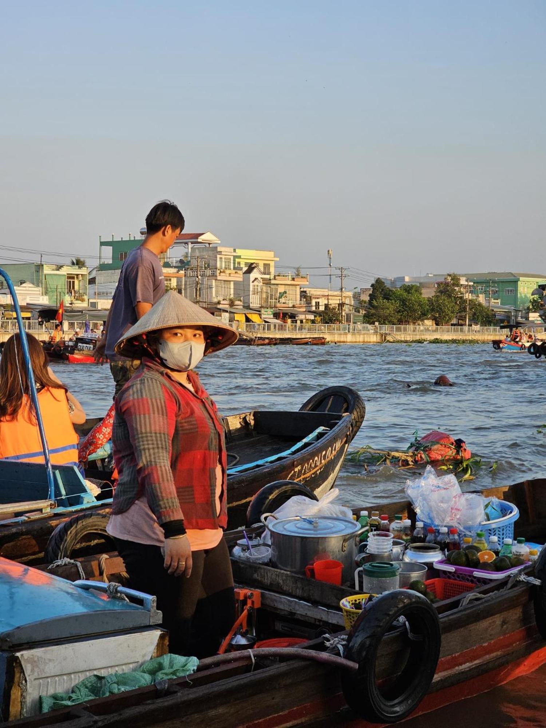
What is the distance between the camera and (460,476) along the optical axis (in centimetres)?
1198

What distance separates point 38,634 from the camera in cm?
276

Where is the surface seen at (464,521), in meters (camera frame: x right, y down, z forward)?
(1.17, 0.96, 4.96)

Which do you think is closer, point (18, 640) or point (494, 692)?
point (18, 640)

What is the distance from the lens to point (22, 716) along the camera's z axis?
2.74 meters

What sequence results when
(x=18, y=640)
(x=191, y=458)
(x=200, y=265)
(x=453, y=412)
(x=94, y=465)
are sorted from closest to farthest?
(x=18, y=640) → (x=191, y=458) → (x=94, y=465) → (x=453, y=412) → (x=200, y=265)

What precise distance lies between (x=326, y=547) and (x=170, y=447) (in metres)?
1.43

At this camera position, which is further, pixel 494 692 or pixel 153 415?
pixel 494 692

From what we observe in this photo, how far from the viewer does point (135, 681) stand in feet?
9.70

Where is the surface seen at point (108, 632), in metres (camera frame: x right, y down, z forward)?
(-0.60, 0.98, 2.96)

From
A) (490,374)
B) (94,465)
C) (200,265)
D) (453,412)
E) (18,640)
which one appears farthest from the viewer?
(200,265)

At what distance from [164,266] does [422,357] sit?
3217 centimetres

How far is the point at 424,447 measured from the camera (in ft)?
41.2

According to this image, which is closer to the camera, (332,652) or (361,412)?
(332,652)

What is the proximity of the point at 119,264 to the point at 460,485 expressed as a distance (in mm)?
67602

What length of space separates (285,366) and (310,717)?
125 feet

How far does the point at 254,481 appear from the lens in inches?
259

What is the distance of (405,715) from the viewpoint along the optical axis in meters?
3.59

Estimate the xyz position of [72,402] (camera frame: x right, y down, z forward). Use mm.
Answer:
(-1442, 280, 5867)

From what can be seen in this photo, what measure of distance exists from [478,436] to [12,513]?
12.9m

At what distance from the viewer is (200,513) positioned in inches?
133

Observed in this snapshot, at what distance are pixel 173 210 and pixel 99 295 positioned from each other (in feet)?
232

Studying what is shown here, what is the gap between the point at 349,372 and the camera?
37.7 m
